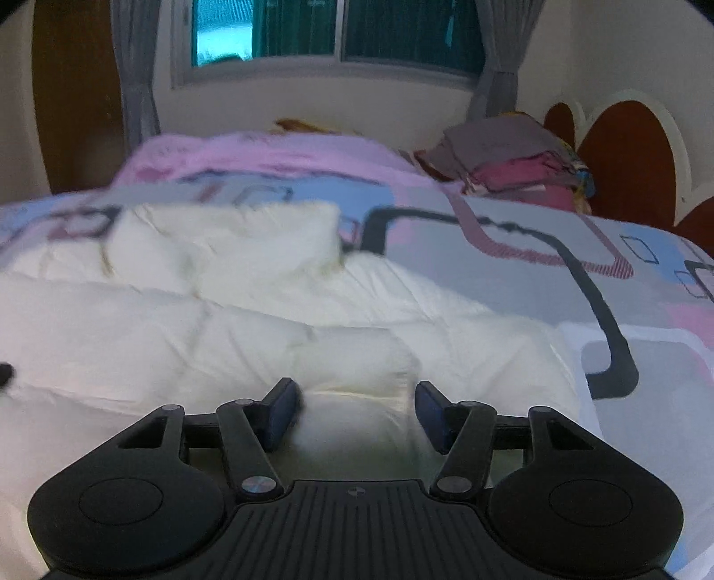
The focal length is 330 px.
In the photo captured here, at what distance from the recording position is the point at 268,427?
97 millimetres

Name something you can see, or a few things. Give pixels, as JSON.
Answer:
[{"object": "headboard", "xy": [634, 156]}]

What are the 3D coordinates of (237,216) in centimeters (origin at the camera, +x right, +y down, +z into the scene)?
(-10.4, -7.9, 26.7)

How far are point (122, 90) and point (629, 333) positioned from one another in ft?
6.783

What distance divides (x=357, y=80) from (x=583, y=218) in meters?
1.396

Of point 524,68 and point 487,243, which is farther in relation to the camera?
point 524,68

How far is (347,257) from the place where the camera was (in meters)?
0.233

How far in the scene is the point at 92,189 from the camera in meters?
1.495

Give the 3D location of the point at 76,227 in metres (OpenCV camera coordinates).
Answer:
(-0.386, -0.111, 0.325)

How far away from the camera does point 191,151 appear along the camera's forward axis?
0.583 meters

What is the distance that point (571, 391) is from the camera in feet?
0.467

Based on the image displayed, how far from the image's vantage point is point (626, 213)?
89.7cm

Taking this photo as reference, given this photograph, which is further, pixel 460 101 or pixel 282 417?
pixel 460 101

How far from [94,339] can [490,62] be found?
1.816m

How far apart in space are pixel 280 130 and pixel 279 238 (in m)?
1.221

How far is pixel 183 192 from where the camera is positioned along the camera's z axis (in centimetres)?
39.7

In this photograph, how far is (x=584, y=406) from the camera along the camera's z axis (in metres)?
0.183

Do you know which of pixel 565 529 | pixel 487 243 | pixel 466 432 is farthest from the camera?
pixel 487 243
